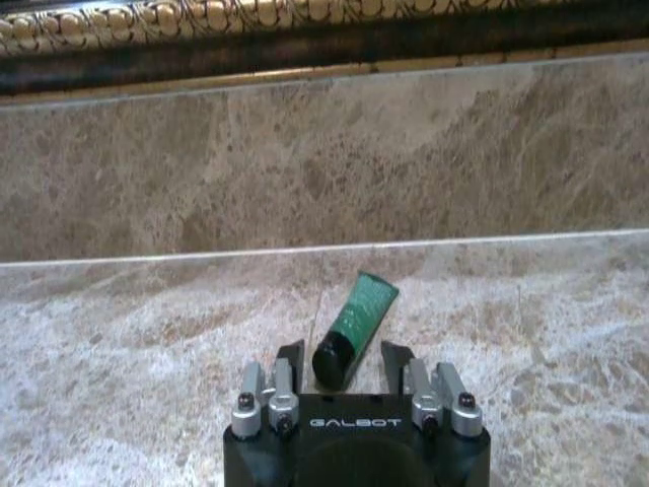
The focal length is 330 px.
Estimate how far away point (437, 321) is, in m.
0.25
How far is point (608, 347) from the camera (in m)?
0.22
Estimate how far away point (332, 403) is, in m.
0.13
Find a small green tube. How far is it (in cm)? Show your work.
Position in the image: (353, 323)
Endpoints: (321, 385), (381, 278)
Span in pixels = √((381 − 321)² + (385 − 278)²) = 123 px
Physical span ≈ 9.1 cm
Depth = focal length × physical span ÷ span in pixels = 330 × 9.1 ÷ 123 = 24.4 cm
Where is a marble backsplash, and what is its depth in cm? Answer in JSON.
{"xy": [325, 163], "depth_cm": 30.0}
